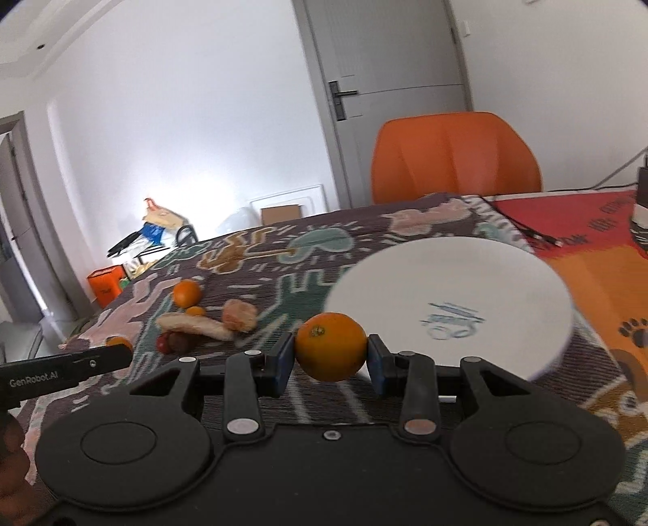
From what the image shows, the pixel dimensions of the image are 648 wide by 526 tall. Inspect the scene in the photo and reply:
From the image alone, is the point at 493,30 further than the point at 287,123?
No

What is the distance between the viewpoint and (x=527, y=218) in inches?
16.03

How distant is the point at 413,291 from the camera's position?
28.5 cm

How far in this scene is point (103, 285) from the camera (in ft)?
6.638

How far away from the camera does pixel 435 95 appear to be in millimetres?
1439

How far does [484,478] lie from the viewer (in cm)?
3.8

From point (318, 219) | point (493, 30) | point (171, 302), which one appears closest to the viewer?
point (171, 302)

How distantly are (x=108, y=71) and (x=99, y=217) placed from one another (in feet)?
3.887

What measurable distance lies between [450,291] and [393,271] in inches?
2.43

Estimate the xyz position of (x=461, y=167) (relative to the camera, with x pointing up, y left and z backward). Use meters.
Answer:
(0.275, -0.354, -0.746)

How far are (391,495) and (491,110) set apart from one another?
1.649 m

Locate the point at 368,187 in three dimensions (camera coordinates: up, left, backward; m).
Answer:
(0.467, -0.207, -1.724)

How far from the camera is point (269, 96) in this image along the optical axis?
150.0 centimetres

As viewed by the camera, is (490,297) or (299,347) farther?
(490,297)

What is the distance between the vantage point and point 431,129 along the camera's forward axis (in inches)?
29.16

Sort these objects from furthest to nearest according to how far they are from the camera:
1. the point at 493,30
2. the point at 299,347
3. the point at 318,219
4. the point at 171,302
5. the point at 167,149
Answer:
the point at 167,149 > the point at 493,30 > the point at 318,219 > the point at 171,302 > the point at 299,347

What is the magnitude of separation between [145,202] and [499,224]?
7.196 feet

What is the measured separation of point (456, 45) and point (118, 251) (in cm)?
254.3

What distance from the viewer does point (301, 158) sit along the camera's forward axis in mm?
1668

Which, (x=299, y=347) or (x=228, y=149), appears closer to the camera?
(x=299, y=347)

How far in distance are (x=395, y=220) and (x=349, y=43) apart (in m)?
1.450

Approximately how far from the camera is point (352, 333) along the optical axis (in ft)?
0.412

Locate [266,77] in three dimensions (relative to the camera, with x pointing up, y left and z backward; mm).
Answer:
(1078, 376, -1445)
